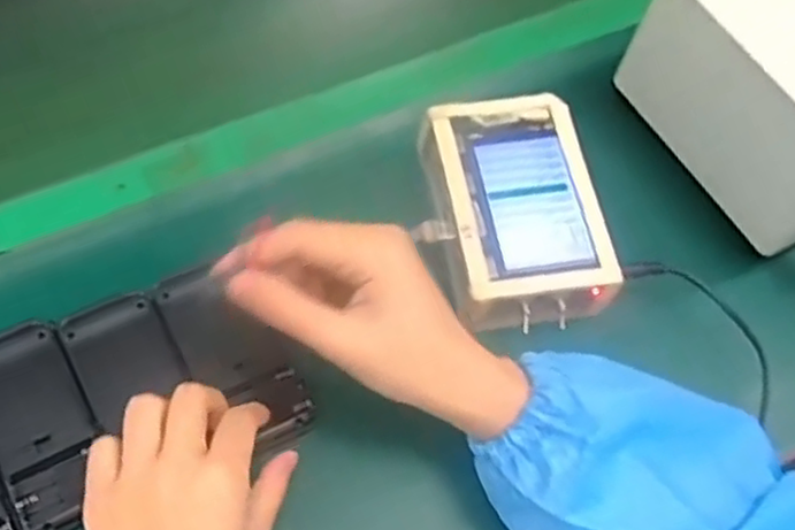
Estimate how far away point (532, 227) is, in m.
0.458
